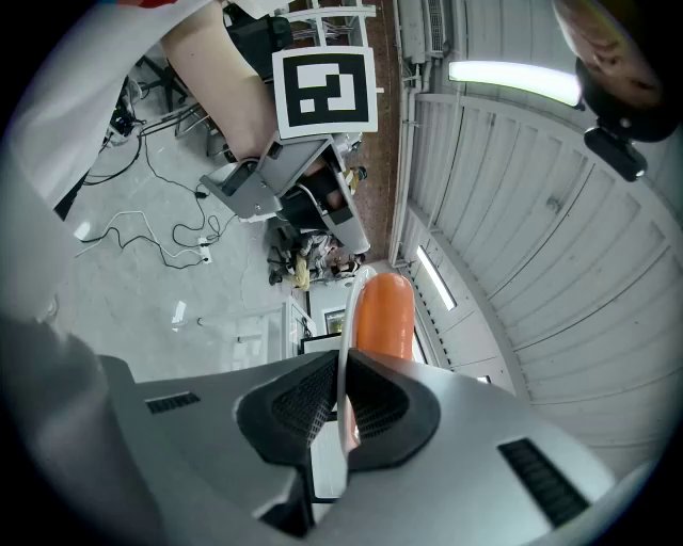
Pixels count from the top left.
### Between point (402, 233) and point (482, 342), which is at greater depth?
Point (402, 233).

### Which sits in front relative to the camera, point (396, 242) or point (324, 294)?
Point (396, 242).

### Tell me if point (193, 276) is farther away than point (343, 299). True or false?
False.

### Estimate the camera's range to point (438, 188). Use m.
2.18 m.

